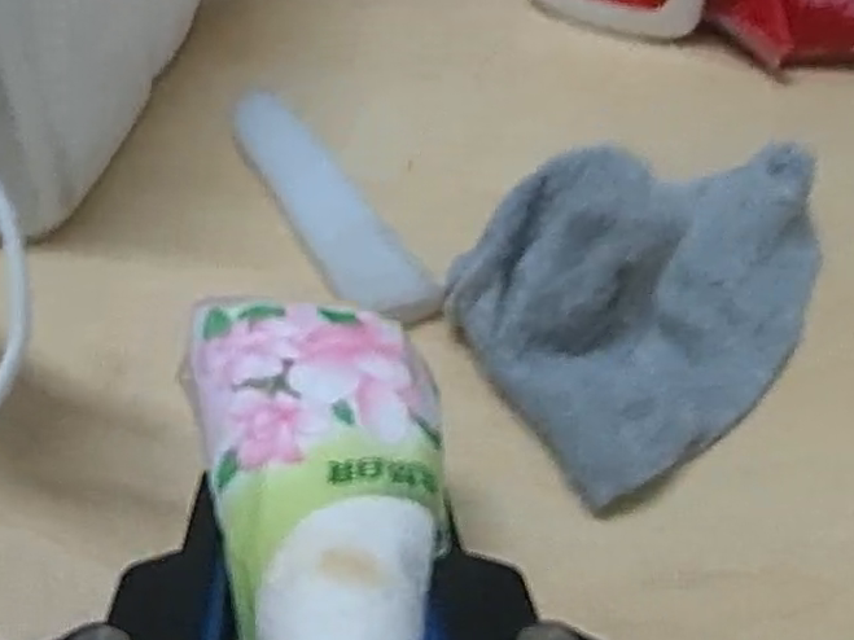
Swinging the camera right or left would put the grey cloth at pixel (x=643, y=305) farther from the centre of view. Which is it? left
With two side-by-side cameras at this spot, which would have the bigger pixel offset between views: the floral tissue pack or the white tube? the floral tissue pack
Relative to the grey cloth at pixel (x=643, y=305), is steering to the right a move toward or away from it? toward
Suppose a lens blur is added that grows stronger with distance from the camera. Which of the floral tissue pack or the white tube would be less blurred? the floral tissue pack
